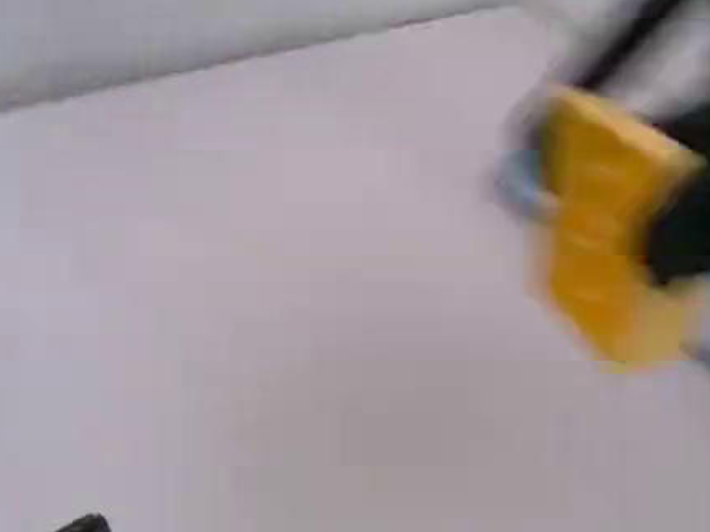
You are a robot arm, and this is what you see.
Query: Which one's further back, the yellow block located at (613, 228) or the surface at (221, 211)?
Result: That would be the surface at (221, 211).
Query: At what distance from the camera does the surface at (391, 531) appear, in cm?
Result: About 29.2 cm from the camera.
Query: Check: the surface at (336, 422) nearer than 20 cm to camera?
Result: No.
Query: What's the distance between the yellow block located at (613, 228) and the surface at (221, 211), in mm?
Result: Just about 328 mm.
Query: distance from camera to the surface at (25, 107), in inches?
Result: It's about 17.0 in away.
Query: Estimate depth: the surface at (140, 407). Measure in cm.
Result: The camera is 29.7 cm from the surface at (140, 407).
